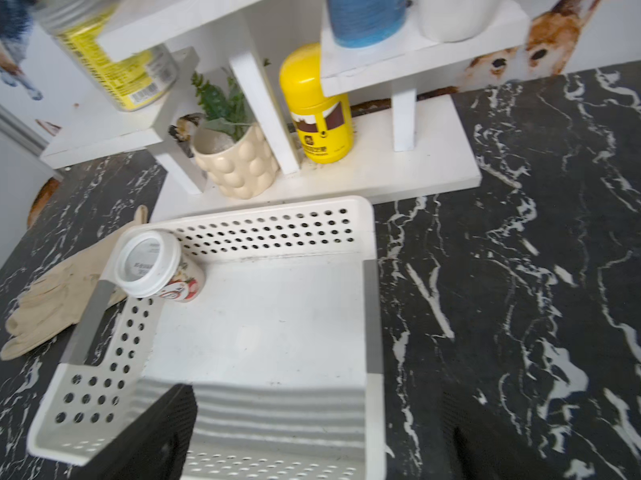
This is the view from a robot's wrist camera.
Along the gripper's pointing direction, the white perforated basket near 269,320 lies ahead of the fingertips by 174 millimeters.
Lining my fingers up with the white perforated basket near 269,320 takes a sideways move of 56 millimeters to the left.
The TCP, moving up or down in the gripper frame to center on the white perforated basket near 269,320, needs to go 122 millimeters down.
